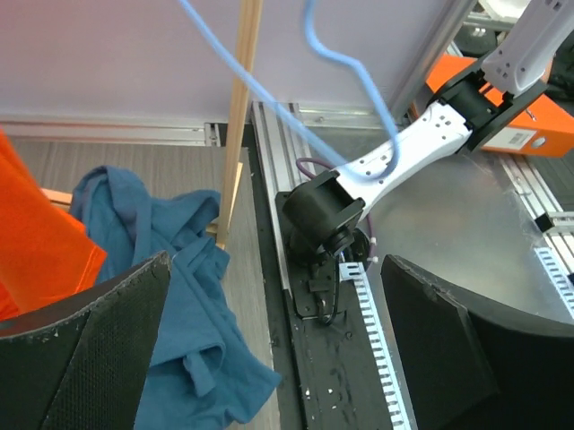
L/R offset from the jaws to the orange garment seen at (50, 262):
148 millimetres left
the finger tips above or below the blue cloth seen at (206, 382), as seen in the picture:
above
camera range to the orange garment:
223 millimetres
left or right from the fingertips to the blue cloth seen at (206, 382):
left
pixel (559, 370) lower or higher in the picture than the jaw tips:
lower
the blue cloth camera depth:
289 millimetres
